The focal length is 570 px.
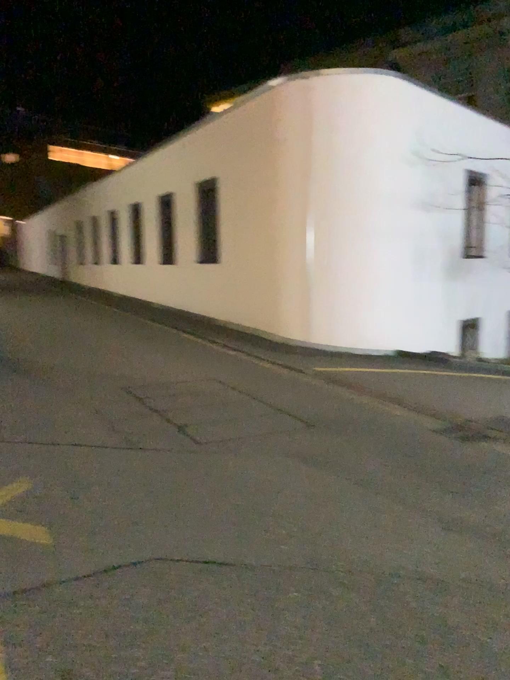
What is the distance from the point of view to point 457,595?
266cm

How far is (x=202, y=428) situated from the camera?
4996mm

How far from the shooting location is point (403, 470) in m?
4.17

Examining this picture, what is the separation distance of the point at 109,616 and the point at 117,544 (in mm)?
600

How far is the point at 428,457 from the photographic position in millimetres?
4441

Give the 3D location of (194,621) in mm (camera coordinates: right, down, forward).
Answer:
(-256, 1232, 2414)

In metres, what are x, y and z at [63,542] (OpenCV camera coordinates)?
(-1.02, 1.12, 3.03)

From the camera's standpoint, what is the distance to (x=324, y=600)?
2.59 m

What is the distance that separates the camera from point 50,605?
2492 millimetres

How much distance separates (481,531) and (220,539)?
151 cm

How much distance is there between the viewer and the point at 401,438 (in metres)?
4.88

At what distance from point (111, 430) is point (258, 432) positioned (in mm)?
1251

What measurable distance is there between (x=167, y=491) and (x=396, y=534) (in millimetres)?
1452

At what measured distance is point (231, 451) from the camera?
447cm

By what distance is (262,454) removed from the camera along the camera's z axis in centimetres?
443

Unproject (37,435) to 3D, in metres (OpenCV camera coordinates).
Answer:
(-1.78, 0.85, 4.64)

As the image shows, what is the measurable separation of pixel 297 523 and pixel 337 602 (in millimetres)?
760
